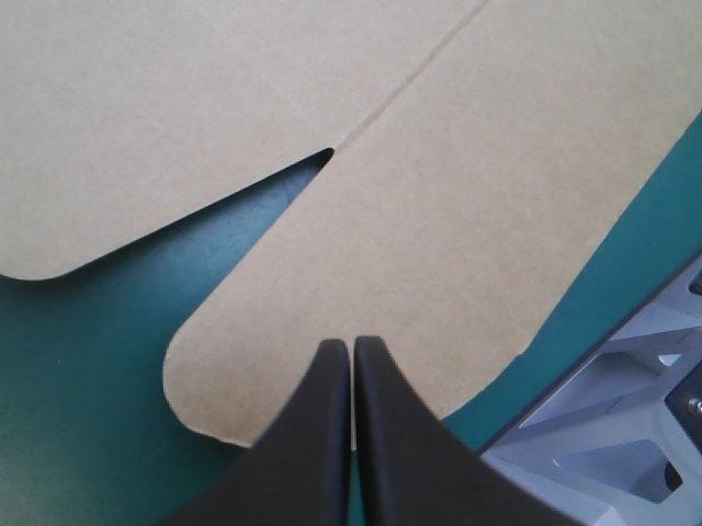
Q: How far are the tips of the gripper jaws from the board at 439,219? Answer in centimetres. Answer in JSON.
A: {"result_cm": 10.0}
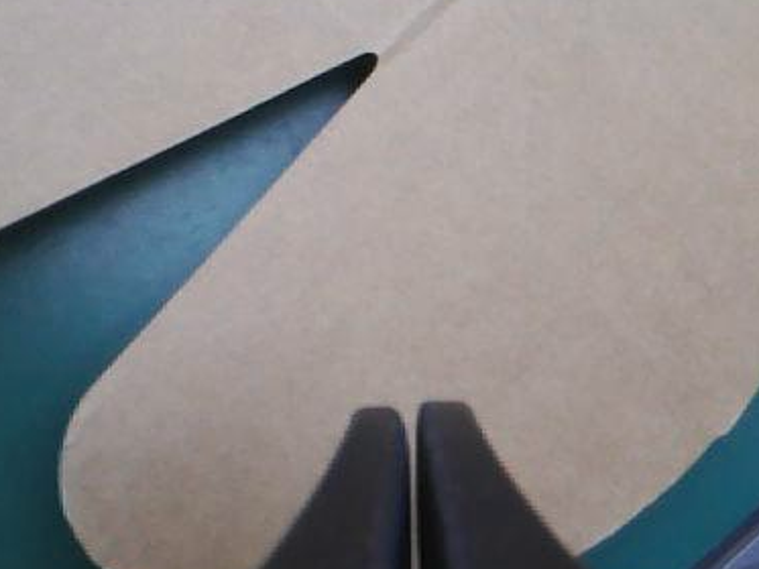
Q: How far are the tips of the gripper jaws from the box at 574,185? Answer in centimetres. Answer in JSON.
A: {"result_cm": 10.0}
